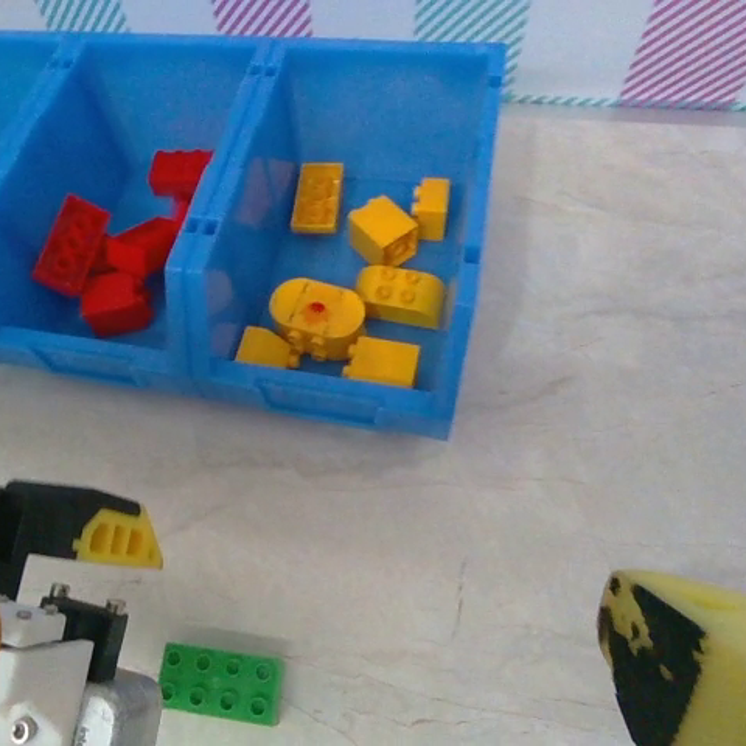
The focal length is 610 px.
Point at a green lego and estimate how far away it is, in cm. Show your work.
Position in the image: (221, 684)
Edge pixels: (159, 674), (280, 693)
Apparent size = √((280 − 159)² + (693 − 674)²) = 122 px
Real size ≈ 6.5 cm
Distance from the camera = focal length × real size / apparent size = 610 × 6.5 / 122 = 32.5 cm
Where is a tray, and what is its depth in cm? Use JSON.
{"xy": [325, 407], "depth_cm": 36.1}
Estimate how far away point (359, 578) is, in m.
0.348
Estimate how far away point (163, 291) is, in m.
0.461
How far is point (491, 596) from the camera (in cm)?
33.5
